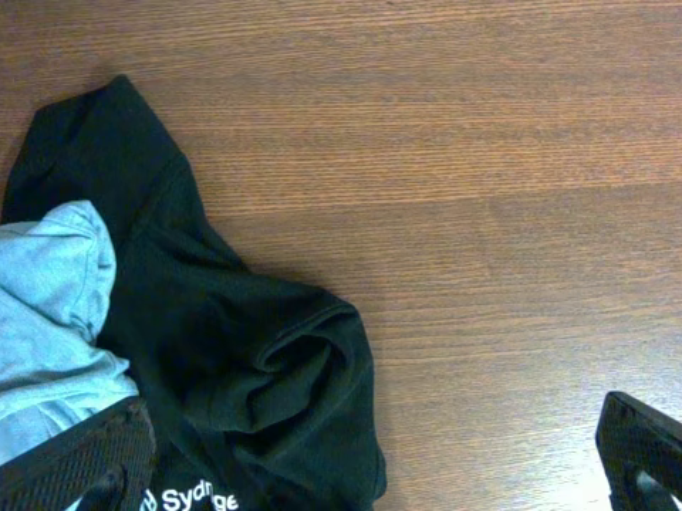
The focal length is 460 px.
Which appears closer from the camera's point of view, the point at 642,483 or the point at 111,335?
the point at 642,483

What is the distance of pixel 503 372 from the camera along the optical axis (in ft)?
0.959

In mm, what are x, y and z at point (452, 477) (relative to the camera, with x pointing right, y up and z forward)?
(72, -143, 289)

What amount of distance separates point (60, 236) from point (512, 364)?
275mm

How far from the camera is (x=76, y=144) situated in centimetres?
28.2

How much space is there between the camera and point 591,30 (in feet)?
0.990

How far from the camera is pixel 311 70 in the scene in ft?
0.988

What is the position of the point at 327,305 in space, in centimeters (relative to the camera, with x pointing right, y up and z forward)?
(-0.7, -2.9, 26.8)

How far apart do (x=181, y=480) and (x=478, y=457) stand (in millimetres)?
180

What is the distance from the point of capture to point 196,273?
28.0 centimetres

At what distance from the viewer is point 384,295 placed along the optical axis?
0.968ft

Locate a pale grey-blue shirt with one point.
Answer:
[2,341]

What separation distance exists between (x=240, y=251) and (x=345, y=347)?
0.092m

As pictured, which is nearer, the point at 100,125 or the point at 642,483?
the point at 642,483

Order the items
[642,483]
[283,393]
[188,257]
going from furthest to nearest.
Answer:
[188,257] > [283,393] > [642,483]

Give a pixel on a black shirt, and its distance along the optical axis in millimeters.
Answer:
[208, 371], 271 millimeters

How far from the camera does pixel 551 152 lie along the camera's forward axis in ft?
0.979

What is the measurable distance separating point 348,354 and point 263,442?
0.221 feet

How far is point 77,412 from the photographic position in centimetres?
26.0
